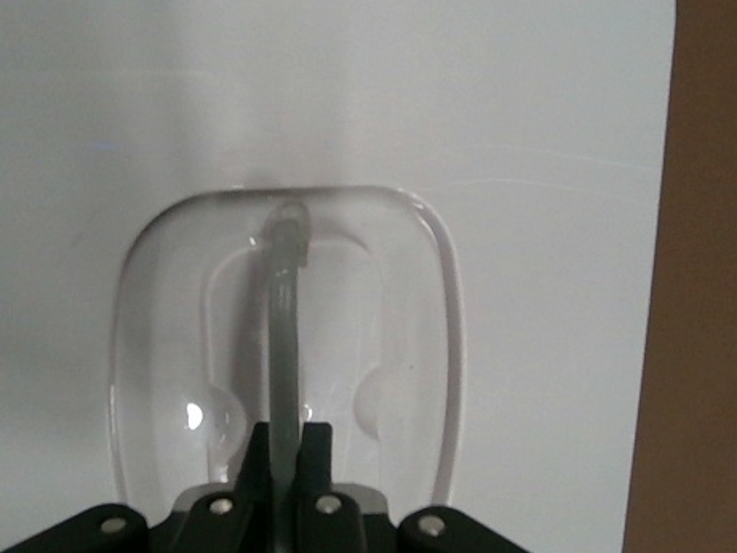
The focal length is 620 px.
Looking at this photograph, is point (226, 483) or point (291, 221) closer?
point (226, 483)

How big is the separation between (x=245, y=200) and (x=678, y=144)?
314mm

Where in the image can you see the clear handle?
[285, 338]

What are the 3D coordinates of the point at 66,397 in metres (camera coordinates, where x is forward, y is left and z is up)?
(0.157, 0.078, -0.031)

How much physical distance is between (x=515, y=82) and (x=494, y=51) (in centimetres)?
1.1

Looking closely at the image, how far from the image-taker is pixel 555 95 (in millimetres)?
177

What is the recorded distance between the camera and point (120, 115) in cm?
14.3

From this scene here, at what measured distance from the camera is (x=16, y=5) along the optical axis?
0.426 ft

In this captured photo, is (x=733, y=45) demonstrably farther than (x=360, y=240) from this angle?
Yes

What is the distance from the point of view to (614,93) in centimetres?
18.3

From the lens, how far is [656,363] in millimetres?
411

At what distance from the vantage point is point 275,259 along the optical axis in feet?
0.523

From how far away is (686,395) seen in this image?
425 millimetres

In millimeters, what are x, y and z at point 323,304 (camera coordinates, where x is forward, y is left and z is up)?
(170, 12, -8)

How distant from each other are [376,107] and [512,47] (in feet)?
0.142

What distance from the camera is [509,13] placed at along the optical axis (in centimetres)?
16.6

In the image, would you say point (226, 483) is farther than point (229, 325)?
No

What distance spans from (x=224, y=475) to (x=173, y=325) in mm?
47
